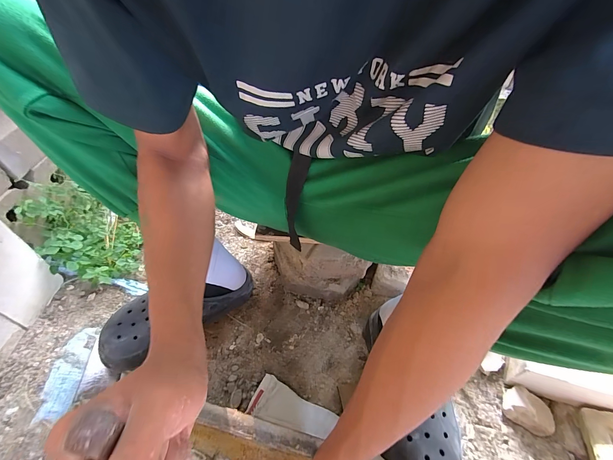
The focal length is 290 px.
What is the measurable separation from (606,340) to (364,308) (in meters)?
0.41

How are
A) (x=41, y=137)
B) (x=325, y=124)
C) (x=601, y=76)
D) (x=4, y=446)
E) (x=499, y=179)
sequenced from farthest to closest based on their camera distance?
1. (x=4, y=446)
2. (x=41, y=137)
3. (x=325, y=124)
4. (x=499, y=179)
5. (x=601, y=76)

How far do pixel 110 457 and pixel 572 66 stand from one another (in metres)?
0.28

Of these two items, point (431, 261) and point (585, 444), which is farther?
point (585, 444)

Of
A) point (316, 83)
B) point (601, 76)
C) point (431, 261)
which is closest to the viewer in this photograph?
point (601, 76)

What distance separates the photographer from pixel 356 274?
1.795ft

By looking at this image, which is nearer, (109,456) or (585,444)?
(109,456)

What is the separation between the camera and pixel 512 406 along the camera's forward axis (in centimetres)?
45.1

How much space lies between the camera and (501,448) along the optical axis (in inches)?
16.86

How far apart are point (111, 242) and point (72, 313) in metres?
0.15

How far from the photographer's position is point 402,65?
7.62 inches

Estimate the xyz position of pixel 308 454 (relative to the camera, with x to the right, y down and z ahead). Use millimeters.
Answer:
(3, 257, 327)

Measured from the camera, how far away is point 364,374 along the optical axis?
9.86 inches

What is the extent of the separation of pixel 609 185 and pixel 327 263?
1.341ft

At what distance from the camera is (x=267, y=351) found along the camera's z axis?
0.52m

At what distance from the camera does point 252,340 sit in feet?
1.74

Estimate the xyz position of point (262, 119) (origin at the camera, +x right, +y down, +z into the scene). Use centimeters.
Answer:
(-4.0, -10.0, 26.0)

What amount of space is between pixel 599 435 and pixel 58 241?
0.93 metres

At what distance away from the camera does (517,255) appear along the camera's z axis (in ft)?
0.52

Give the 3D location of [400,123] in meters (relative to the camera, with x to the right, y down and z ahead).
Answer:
(0.068, -0.076, 0.205)

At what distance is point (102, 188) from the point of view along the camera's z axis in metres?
0.40

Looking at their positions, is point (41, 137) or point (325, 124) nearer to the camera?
point (325, 124)

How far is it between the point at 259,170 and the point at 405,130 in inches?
8.99
